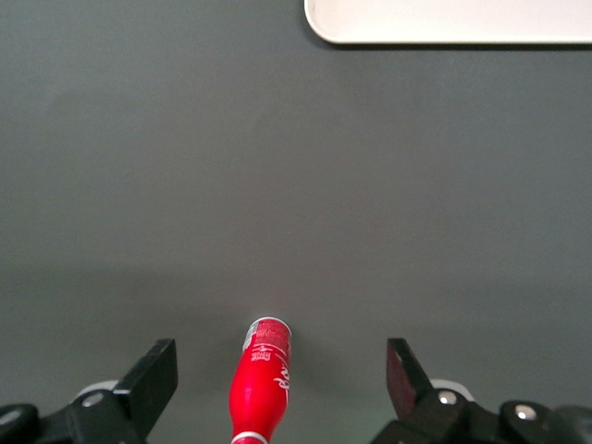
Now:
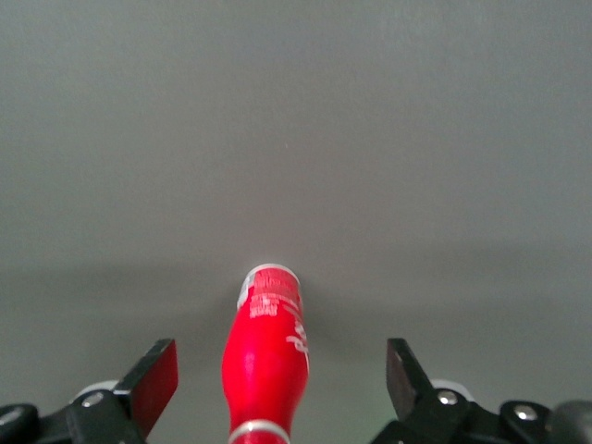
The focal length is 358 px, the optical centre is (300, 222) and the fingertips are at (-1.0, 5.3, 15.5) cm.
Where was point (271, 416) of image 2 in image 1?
[258, 430]
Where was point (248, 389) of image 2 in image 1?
[245, 411]
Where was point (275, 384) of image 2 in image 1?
[263, 409]
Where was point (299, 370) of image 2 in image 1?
[280, 401]
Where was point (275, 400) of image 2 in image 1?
[262, 420]
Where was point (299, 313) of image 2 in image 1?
[286, 359]
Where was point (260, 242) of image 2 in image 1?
[264, 299]
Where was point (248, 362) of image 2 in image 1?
[247, 392]
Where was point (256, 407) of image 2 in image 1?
[249, 423]
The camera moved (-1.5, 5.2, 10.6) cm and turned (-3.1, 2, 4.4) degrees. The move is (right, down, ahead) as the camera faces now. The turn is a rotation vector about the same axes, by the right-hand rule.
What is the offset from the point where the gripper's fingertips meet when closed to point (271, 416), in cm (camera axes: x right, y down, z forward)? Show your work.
In image 1: (258, 430)
Lens distortion: small
Corrected for the turn = (258, 430) rotated by (3.1, -2, -4.4) degrees = (262, 409)
Parallax in x = 262 - 271 = -9 px, too small to triangulate
Depth by eye ≈ 16.0 cm
Right of the camera = (x - centre x) · depth / focal length = (271 - 300) · 16.0 / 358 = -1.3 cm
Down from the camera = (y - centre y) · depth / focal length = (416 - 222) · 16.0 / 358 = 8.7 cm
Offset = (right, down, depth) - fingertips = (-1.3, 8.7, 16.0) - (-1.0, 5.3, 15.5) = (-0.3, 3.4, 0.5) cm
Between the fingers? no
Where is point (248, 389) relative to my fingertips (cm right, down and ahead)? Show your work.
In image 1: (245, 411)
Lens distortion: small
Corrected for the turn = (245, 411) rotated by (3.1, -2, -4.4) degrees = (247, 392)
Parallax in y = 392 - 389 = 3 px, too small to triangulate
Depth by eye ≈ 17.0 cm
Right of the camera = (x - centre x) · depth / focal length = (248 - 300) · 17.0 / 358 = -2.5 cm
Down from the camera = (y - centre y) · depth / focal length = (389 - 222) · 17.0 / 358 = 7.9 cm
Offset = (right, down, depth) - fingertips = (-2.5, 7.9, 17.0) - (-1.0, 5.3, 15.5) = (-1.5, 2.6, 1.5) cm
Between the fingers? no
